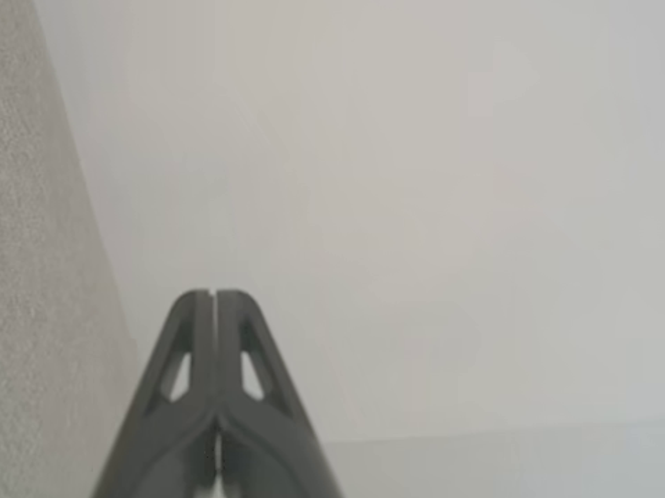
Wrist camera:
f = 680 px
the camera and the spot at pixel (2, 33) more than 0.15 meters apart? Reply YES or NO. YES
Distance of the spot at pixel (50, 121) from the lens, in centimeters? 35.8 centimeters
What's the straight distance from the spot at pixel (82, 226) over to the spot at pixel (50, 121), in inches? 2.8 inches
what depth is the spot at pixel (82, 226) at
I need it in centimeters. 39.7 centimeters
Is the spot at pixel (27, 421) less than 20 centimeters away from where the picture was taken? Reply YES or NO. NO
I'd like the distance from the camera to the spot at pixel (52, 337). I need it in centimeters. 33.0 centimeters
